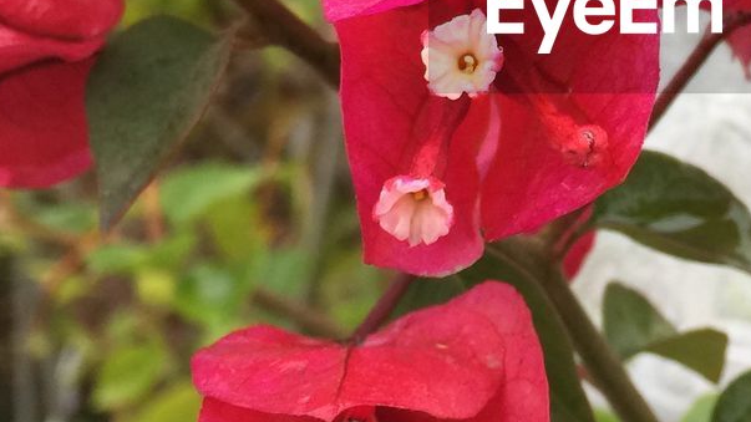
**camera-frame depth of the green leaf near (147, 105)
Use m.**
roughly 0.280 meters

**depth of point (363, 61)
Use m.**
roughly 0.258 meters

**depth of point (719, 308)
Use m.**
roughly 0.427 meters

